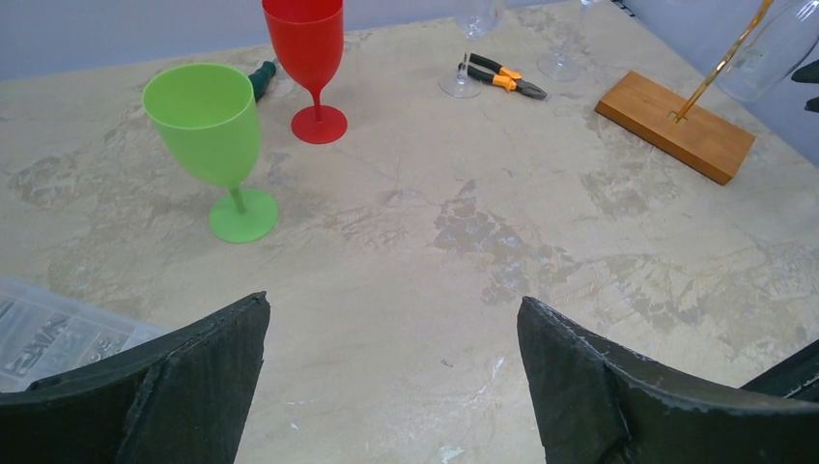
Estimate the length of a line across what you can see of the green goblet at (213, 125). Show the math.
Real size ≈ 18.1 cm
Edge pixels: (181, 66), (271, 229)
Size in the image = sqrt((271 - 181)^2 + (229 - 66)^2) = 186 px
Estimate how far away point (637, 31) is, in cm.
80.1
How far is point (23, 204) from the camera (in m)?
0.445
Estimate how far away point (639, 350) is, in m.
0.429
